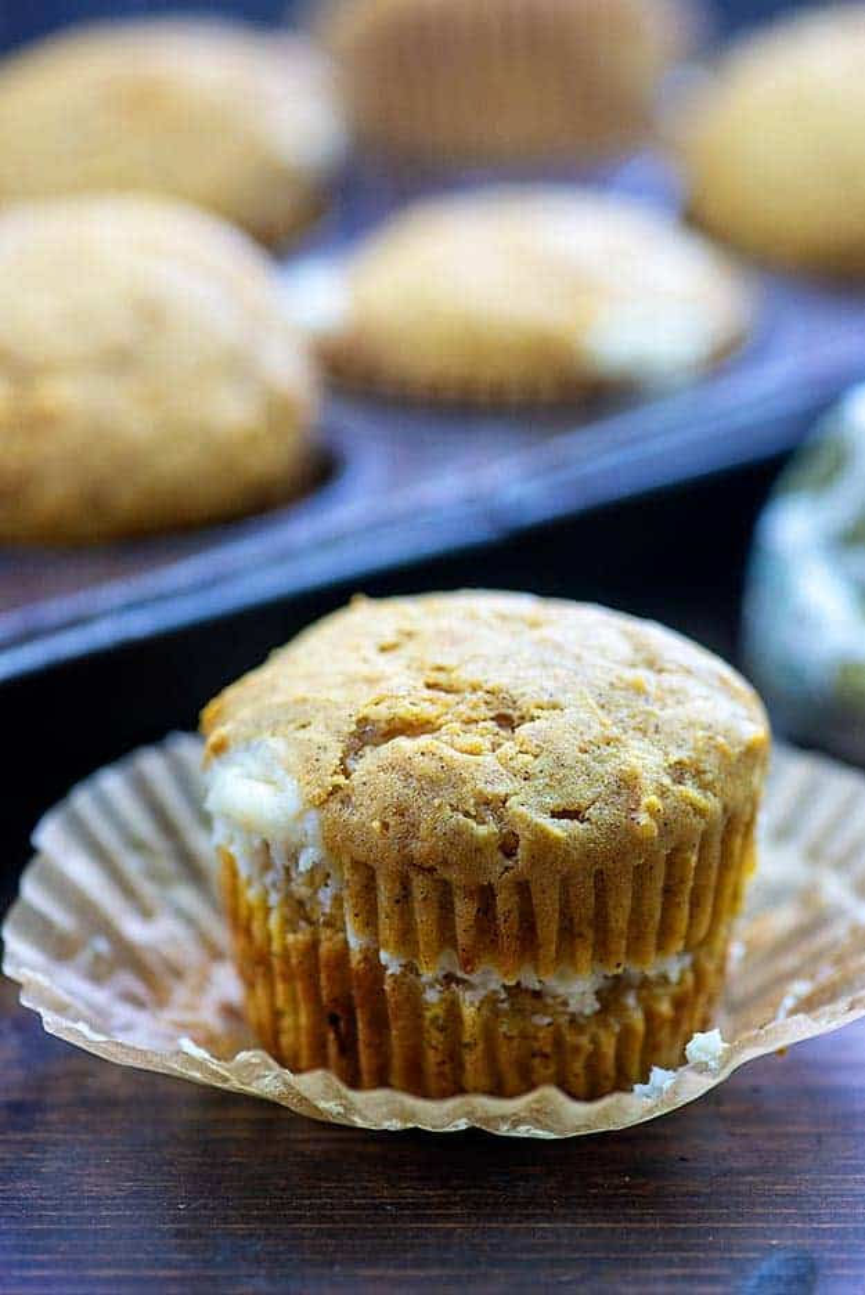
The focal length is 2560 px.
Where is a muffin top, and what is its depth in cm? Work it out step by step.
Position in the image: (489, 738)
Edge pixels: (206, 733), (767, 738)
Size in pixels = sqrt((767 - 206)^2 + (738 - 733)^2) = 561 px
Actual size: about 7.0 cm
Depth = focal length * actual size / size in pixels = 2560 * 7.0 / 561 = 31.9 cm
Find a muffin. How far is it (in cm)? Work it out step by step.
Position in the image: (482, 841)
Edge pixels: (220, 862), (752, 821)
Size in pixels = sqrt((752 - 220)^2 + (862 - 821)^2) = 534 px
Actual size: about 6.7 cm
Depth = focal length * actual size / size in pixels = 2560 * 6.7 / 534 = 32.1 cm
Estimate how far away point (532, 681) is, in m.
0.326
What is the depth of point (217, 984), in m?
0.354
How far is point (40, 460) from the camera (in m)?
0.427
